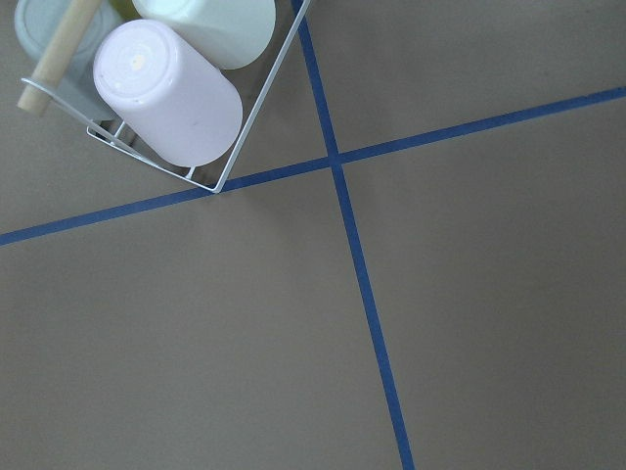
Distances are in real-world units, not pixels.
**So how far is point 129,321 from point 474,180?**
33.7 cm

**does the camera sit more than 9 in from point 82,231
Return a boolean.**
true

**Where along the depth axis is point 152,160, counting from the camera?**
42.3 cm

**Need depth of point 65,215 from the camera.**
42.3 cm

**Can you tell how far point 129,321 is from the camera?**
41.2 cm

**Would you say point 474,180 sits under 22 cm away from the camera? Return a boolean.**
false

